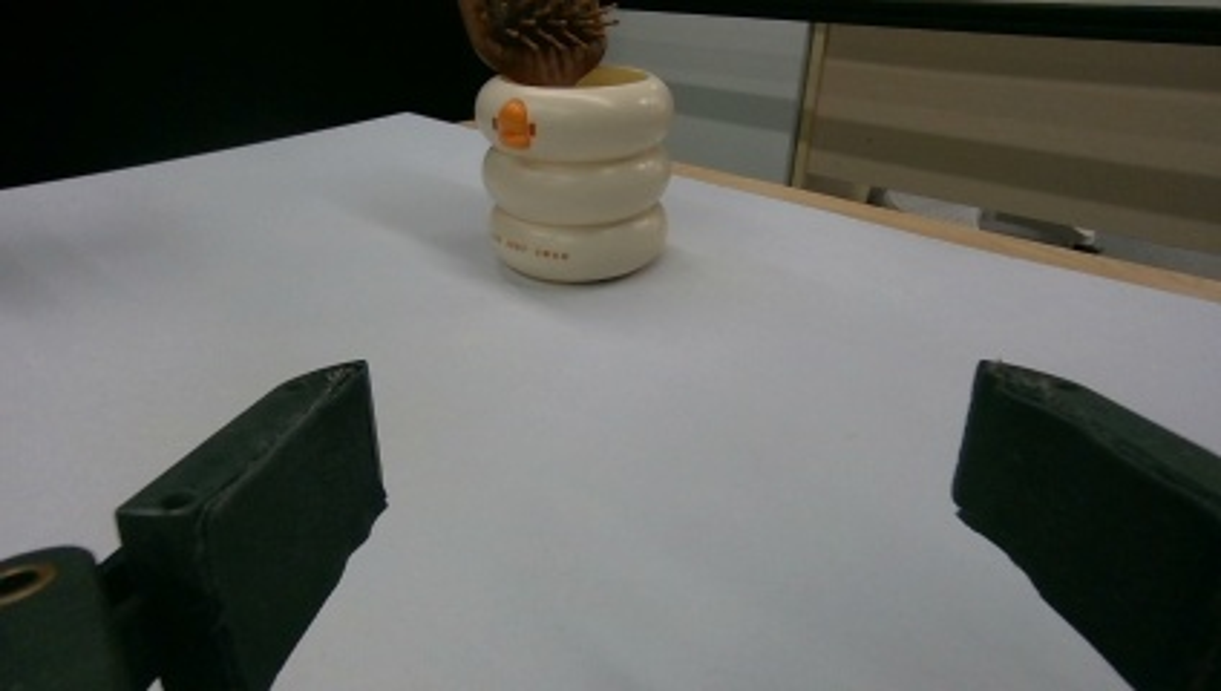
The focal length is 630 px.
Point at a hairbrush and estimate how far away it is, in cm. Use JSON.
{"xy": [537, 35], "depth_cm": 31.7}
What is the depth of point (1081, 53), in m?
1.090
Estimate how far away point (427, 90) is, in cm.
110.0
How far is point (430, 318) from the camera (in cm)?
31.0
